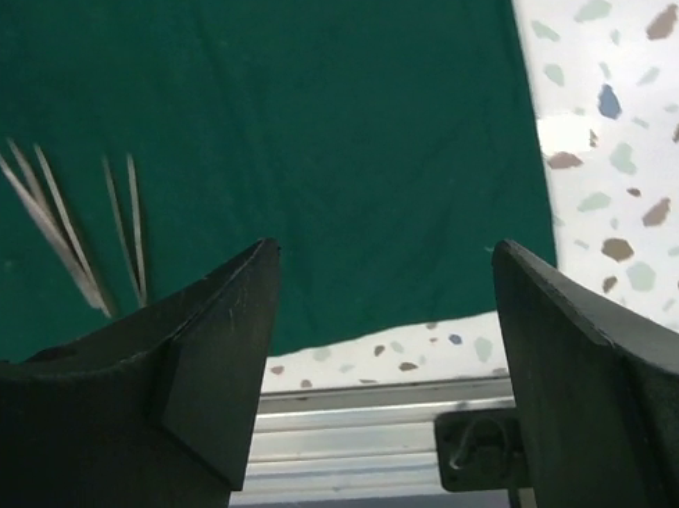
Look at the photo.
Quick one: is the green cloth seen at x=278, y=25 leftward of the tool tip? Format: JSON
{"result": true}
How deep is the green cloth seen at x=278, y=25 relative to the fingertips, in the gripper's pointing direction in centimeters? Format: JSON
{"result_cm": 20.0}
